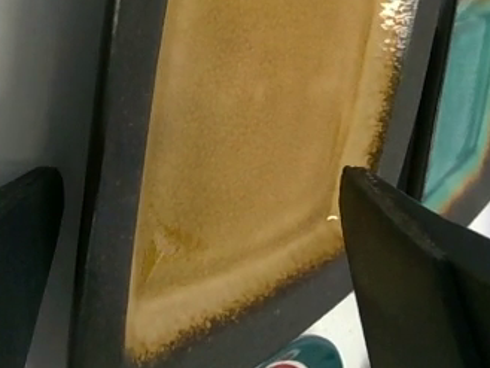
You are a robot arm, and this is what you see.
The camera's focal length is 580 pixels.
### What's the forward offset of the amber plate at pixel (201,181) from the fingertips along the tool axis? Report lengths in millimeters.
17 mm.

